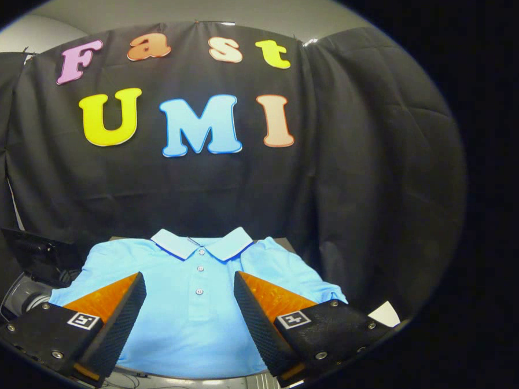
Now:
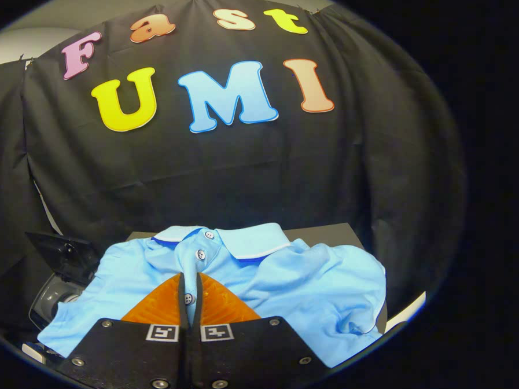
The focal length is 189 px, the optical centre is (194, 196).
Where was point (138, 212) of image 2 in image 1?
[104, 224]
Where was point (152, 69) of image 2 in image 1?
[139, 91]
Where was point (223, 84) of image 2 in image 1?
[198, 115]
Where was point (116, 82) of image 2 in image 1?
[104, 97]
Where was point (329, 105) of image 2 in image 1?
[289, 140]
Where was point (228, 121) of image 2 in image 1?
[197, 150]
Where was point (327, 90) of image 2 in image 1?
[291, 125]
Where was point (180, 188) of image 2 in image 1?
[146, 205]
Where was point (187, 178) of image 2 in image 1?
[153, 196]
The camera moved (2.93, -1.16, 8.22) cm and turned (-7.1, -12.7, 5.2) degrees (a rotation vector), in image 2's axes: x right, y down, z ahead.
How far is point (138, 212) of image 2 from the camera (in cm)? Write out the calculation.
In image 1: (104, 224)
Lens distortion: too large to triangulate
Estimated depth ≈ 89.7 cm
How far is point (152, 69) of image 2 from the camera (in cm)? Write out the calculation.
In image 1: (139, 91)
Lens distortion: too large to triangulate
Estimated depth ≈ 62.3 cm
